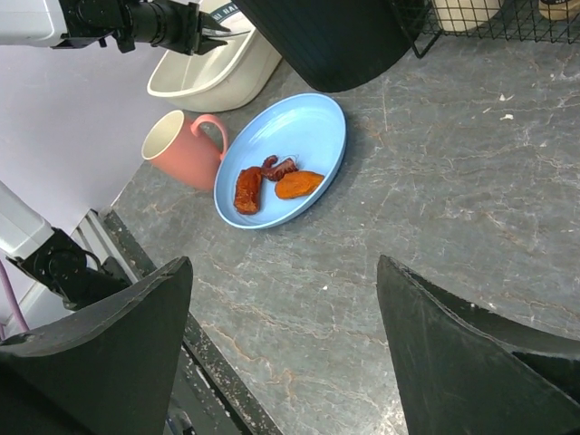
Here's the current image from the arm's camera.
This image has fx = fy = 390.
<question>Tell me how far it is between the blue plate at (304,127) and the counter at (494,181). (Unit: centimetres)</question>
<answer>I get 25.4 centimetres.</answer>
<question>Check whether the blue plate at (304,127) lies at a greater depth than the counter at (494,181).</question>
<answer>yes</answer>
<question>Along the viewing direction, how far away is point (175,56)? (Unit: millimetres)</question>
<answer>Depth: 772 millimetres.</answer>
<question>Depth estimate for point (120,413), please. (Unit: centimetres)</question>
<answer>About 8.6 centimetres from the camera.</answer>
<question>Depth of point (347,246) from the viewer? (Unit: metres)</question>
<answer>It's 0.393 metres away.</answer>
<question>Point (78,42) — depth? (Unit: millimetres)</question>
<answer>About 507 millimetres from the camera.</answer>
